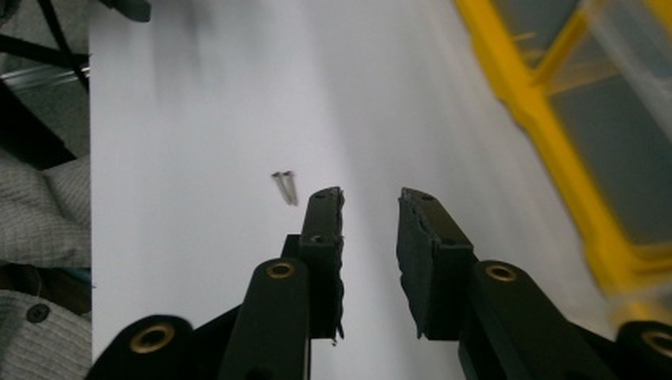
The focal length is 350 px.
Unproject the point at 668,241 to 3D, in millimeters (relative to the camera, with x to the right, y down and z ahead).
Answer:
(160, 25, 164)

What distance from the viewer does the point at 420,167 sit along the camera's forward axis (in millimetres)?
237

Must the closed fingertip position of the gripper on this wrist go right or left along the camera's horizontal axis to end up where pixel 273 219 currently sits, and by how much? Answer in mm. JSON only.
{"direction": "left", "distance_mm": 51}

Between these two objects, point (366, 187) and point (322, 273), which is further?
point (366, 187)

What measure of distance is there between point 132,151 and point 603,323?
332 mm

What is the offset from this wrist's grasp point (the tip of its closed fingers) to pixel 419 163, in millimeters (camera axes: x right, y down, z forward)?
(49, -24, 125)

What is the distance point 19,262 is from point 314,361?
0.271 m

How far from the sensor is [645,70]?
5.51 inches

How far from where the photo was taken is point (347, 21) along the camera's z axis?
0.289m

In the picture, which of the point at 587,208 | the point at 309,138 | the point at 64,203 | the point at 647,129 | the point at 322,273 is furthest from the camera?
the point at 64,203

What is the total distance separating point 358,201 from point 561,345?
0.184 metres

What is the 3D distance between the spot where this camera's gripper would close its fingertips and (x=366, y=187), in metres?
0.123

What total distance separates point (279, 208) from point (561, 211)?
182 mm

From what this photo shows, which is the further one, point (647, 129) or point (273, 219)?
point (273, 219)

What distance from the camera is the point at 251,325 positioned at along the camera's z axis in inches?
2.19

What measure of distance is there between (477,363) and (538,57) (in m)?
0.218

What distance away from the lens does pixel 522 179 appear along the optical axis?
227 mm

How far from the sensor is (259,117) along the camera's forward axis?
0.263 m

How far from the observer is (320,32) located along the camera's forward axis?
0.288 metres

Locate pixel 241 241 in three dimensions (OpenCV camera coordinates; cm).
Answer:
(-6.3, 3.5, 23.0)

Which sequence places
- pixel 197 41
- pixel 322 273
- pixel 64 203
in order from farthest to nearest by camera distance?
pixel 64 203, pixel 197 41, pixel 322 273

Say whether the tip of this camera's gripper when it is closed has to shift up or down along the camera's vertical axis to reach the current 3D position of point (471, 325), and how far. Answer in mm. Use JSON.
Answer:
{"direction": "down", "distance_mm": 21}

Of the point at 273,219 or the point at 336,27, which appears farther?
the point at 336,27

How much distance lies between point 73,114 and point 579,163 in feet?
4.279

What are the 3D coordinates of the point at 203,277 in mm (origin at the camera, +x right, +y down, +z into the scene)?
(-86, 58, 224)

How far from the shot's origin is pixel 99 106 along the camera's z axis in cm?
28.1

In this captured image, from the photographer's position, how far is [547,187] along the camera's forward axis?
8.78 inches
